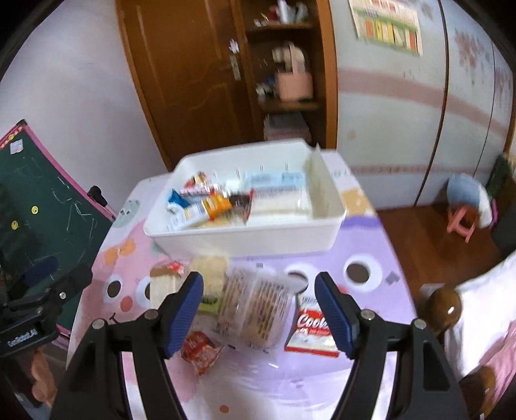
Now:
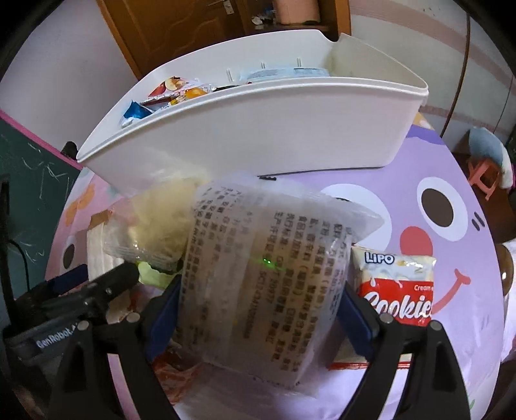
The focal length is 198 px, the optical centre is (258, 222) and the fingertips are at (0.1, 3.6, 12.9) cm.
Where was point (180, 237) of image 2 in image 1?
[219, 287]
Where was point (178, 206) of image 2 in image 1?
[217, 273]
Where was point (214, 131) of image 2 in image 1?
[235, 239]
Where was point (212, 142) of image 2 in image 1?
[233, 243]
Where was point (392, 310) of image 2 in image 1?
[315, 323]
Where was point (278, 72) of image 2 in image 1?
[271, 179]
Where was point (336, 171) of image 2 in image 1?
[297, 254]
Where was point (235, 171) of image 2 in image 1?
[242, 253]
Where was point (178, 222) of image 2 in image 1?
[218, 280]
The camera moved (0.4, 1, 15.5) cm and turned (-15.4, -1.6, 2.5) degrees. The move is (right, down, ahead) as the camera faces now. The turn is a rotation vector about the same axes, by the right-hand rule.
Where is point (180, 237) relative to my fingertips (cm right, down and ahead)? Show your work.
In image 1: (219, 287)
Lens distortion: small
Without the rotation = (219, 287) rotated by (15.4, 1.6, -2.5) degrees = (228, 233)
Parallax in x = 228 - 180 = 48 px
Pixels from centre = 228 - 258 = -30 px
Depth = (focal length × move right - pixels from centre × move ahead) / parallax = (198 × 0.4 - (-30) × 15.5) / 48 = (79.2 - (-465)) / 48 = 544.2 / 48 = 11.3 cm
Right of the camera ≈ -4.7 cm
Down from the camera ≈ 0.9 cm
Offset = (right, down, depth) - fingertips = (-4.7, 0.9, 11.3) - (0.1, 3.6, 12.9) = (-4.8, -2.7, -1.6) cm
Between the fingers? no
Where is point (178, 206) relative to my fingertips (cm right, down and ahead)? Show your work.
In image 1: (217, 273)
Lens distortion: small
Without the rotation = (217, 273) rotated by (15.4, 1.6, -2.5) degrees = (225, 220)
Parallax in x = 225 - 178 = 47 px
Pixels from centre = 225 - 258 = -33 px
Depth = (focal length × move right - pixels from centre × move ahead) / parallax = (198 × 0.4 - (-33) × 15.5) / 47 = (79.2 - (-511.5)) / 47 = 590.7 / 47 = 12.6 cm
Right of the camera ≈ -5.5 cm
Down from the camera ≈ -1.1 cm
Offset = (right, down, depth) - fingertips = (-5.5, -1.1, 12.6) - (0.1, 3.6, 12.9) = (-5.6, -4.7, -0.3) cm
Between the fingers? no
